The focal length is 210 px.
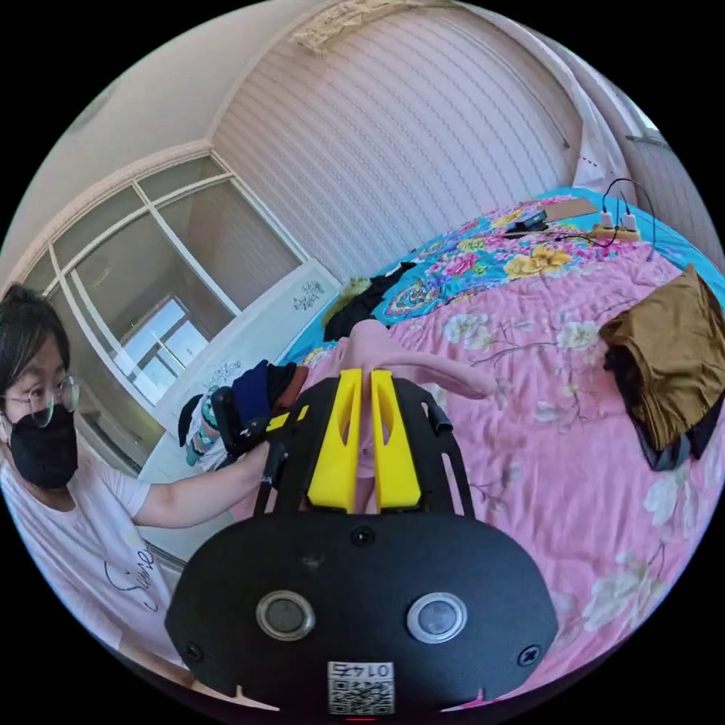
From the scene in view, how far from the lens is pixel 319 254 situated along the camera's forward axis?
204.8cm

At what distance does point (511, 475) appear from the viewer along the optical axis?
23.9 cm

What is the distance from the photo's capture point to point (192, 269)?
1330mm

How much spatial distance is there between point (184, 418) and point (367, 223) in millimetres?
2005

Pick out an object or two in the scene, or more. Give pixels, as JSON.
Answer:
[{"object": "brown folded garment", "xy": [668, 363]}, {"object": "pink flowered bedspread", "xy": [573, 453]}, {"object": "power strip", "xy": [616, 229]}]

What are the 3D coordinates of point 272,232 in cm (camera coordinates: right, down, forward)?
(-100.1, -150.4, 191.9)

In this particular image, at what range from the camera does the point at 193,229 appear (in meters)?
1.37

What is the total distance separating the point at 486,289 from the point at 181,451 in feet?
6.61

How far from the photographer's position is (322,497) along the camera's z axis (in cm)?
5.9

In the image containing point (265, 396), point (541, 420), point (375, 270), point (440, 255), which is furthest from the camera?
point (375, 270)

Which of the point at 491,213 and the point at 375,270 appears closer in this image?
the point at 491,213

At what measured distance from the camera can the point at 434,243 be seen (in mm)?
1435

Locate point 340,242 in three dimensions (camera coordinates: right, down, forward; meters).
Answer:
(-0.225, -1.272, 1.880)

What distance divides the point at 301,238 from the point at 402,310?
69.63 inches

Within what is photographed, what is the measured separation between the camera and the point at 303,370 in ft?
3.45

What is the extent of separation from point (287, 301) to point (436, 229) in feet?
4.75

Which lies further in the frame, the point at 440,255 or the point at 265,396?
the point at 440,255

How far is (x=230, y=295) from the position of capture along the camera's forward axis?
1598mm
